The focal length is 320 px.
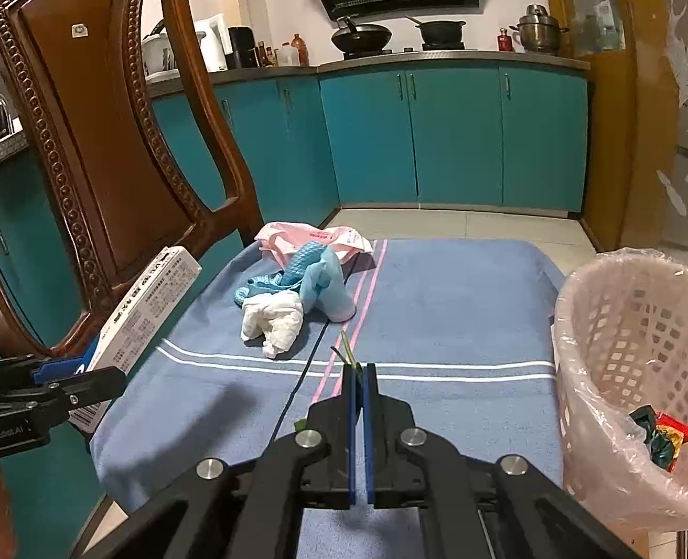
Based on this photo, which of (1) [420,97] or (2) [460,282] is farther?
(1) [420,97]

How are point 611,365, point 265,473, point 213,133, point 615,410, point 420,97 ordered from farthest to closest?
point 420,97 > point 213,133 > point 611,365 > point 615,410 > point 265,473

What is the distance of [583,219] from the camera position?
4.028 feet

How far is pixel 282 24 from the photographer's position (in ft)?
5.30

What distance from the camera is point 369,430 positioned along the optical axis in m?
0.08

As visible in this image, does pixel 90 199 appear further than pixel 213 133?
No

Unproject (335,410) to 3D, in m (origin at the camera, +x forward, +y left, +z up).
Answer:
(0.090, 0.003, -0.039)

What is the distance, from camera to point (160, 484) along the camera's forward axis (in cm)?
18.8

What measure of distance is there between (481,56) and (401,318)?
133.2cm

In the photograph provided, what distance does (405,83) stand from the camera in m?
1.24

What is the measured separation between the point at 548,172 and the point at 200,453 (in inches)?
62.66

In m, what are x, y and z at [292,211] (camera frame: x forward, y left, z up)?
(1.299, 0.211, 0.279)

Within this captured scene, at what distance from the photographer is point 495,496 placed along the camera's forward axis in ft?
0.19

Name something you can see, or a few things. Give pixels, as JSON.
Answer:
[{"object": "pink lined basket bin", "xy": [669, 388]}]

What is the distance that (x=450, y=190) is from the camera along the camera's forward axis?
4.804ft

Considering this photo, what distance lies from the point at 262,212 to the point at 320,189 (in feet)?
1.52

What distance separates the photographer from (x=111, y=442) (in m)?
0.23

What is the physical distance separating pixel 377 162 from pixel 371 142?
0.11 meters
